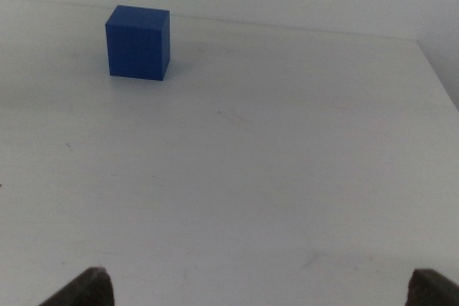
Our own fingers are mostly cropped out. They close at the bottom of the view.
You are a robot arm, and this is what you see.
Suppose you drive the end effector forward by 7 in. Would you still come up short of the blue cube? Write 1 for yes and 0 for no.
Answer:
1
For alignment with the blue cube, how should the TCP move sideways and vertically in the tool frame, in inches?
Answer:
left 3.8 in, up 1.8 in
